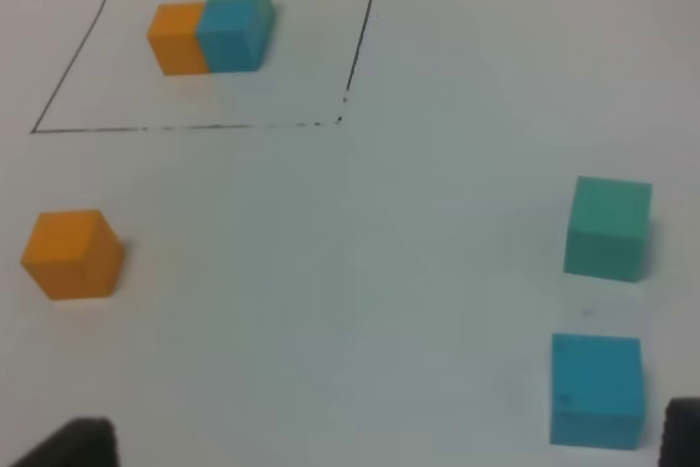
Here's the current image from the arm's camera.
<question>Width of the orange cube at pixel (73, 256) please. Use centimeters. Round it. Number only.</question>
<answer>6</answer>
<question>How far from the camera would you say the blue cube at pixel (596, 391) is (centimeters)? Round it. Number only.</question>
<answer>34</answer>
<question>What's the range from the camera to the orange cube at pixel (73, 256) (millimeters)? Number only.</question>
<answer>427</answer>
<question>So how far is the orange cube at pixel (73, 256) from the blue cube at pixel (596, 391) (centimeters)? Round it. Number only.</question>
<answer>29</answer>
